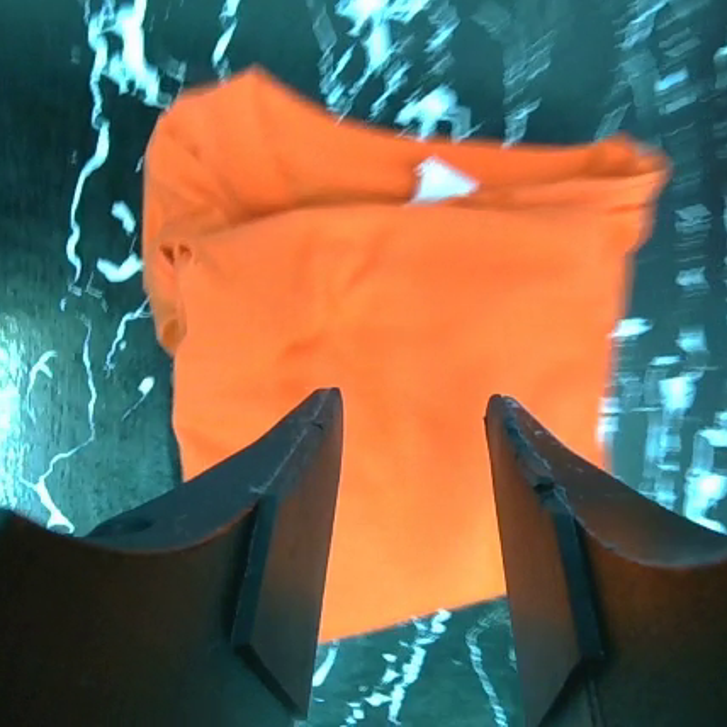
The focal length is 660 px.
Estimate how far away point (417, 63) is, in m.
0.30
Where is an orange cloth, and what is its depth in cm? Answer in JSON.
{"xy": [298, 277], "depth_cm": 25.1}
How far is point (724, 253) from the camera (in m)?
0.37
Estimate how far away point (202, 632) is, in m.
0.06
